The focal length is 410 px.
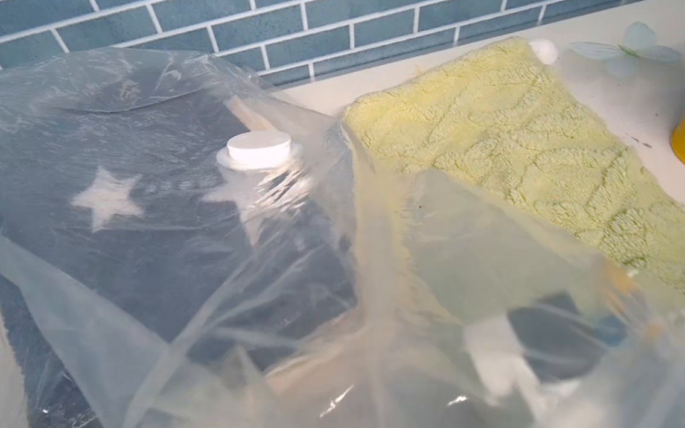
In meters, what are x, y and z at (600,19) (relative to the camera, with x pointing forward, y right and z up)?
(0.589, 0.341, 0.242)

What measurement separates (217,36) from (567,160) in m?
0.428

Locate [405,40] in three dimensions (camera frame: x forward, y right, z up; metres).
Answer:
(0.590, 0.084, 0.226)

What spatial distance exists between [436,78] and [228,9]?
267 millimetres

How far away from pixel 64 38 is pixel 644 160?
668 mm

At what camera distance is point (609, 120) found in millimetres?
484

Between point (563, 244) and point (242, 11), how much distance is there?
433 millimetres

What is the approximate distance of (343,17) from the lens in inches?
21.42

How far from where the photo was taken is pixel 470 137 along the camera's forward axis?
1.449 feet

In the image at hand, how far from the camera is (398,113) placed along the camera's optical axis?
461 millimetres

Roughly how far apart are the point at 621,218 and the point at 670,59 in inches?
10.89

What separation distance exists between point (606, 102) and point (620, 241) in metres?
0.202

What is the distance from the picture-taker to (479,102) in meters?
0.466

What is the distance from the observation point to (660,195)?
390mm

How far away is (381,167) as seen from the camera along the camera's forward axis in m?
0.419

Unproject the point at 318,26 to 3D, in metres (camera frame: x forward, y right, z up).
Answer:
(0.545, -0.035, 0.230)

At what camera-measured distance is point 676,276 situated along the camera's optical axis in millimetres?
347

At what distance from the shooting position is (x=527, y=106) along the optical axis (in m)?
0.453
